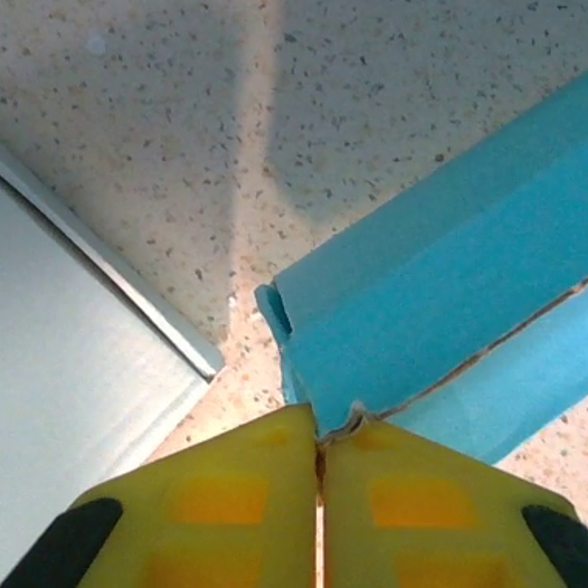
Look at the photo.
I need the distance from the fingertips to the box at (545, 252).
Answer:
~2.4 inches
